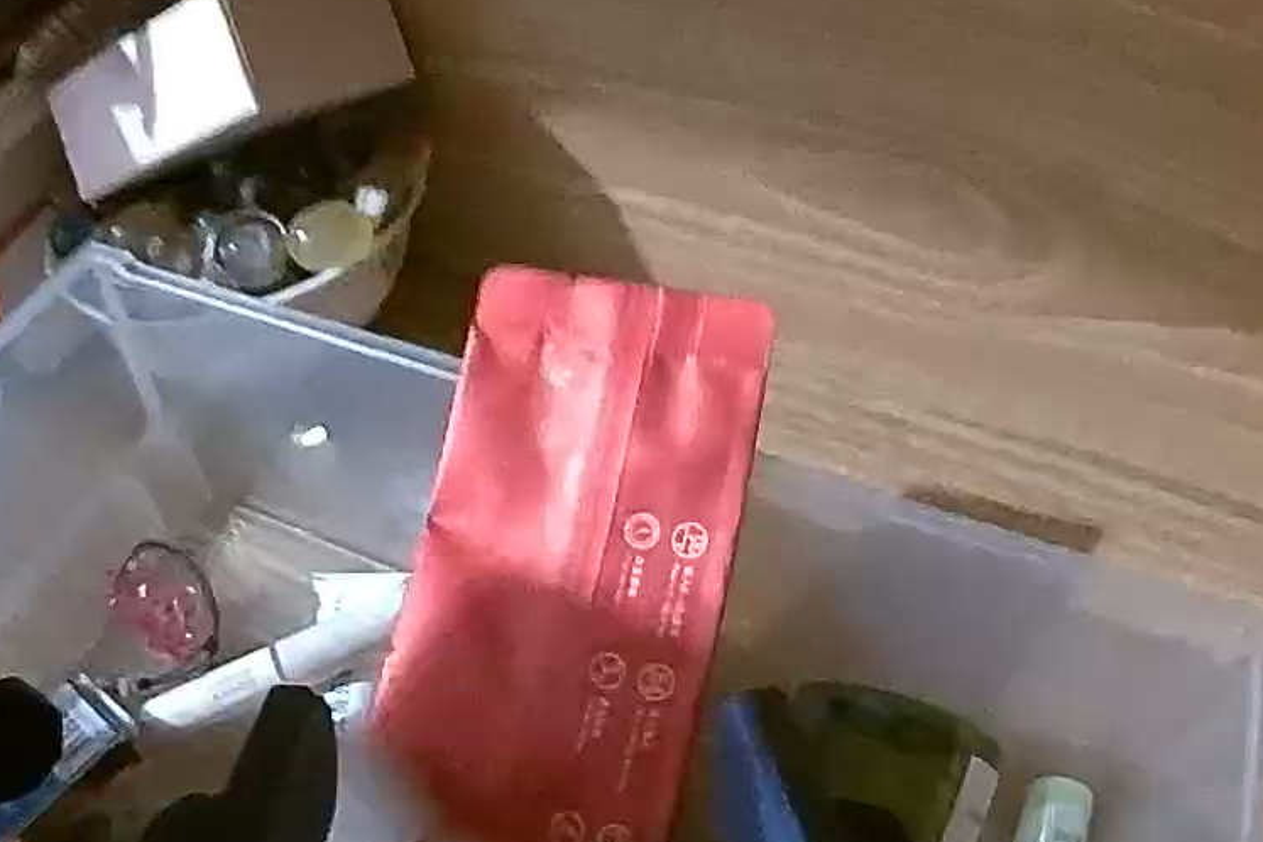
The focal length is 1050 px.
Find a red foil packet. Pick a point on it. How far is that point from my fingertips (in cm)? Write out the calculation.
Where the fingertips would meet: pixel (525, 751), depth ≈ 12.9 cm
Red foil packet: pixel (552, 655), depth ≈ 16.9 cm
Forward = object depth − fingertip depth = 16.9 − 12.9 = 4.0 cm
Right of the fingertips ≈ 0.5 cm
Down from the fingertips ≈ -0.5 cm
Total distance = √(forward² + right² + down²) = √(4.0² + 0.5² + (-0.5)²) = 4.1 cm
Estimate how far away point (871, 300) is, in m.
0.267
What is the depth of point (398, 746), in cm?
17.2
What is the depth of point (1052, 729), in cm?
18.1
